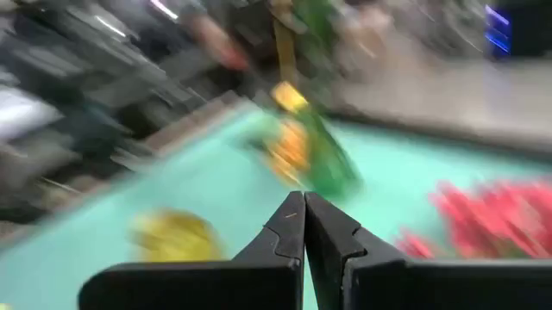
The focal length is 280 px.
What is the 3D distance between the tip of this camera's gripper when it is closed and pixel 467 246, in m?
0.197

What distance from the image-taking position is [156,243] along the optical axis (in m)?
0.254

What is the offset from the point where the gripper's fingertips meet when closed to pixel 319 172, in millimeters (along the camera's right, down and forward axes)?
(36, 2, 238)

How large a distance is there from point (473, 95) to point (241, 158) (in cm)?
214.7

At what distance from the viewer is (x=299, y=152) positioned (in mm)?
401

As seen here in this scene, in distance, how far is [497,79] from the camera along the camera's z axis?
2096 millimetres

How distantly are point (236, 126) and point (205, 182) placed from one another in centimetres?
21.9

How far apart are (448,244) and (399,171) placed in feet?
0.389

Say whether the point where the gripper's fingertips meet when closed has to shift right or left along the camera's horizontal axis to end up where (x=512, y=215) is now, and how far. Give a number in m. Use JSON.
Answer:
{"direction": "right", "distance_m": 0.167}

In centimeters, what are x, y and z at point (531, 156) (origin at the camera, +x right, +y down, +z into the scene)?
(26.8, 0.1, 29.8)

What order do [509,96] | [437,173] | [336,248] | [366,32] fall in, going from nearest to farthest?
[336,248]
[437,173]
[509,96]
[366,32]

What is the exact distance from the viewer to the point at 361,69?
315.7 cm

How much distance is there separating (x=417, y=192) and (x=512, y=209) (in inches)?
3.96

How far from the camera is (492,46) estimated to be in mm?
2393

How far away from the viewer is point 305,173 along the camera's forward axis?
36.0 cm

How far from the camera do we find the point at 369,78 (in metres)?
2.881

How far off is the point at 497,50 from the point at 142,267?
310.6cm

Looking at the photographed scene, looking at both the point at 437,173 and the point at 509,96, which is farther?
the point at 509,96

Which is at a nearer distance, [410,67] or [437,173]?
[437,173]

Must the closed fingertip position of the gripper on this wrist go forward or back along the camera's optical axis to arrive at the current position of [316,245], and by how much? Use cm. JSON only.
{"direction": "back", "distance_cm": 2.7}

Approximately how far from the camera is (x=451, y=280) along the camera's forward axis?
3.6 centimetres

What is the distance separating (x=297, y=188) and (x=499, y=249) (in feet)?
0.763

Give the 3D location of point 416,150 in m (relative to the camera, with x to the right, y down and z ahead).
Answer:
(0.181, -0.007, 0.376)

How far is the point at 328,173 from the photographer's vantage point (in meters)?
0.343

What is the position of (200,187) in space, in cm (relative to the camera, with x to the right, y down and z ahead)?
(-14.0, 5.5, 48.4)

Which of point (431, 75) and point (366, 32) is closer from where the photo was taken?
point (431, 75)

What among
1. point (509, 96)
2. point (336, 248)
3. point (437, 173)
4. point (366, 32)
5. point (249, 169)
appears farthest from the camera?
point (366, 32)
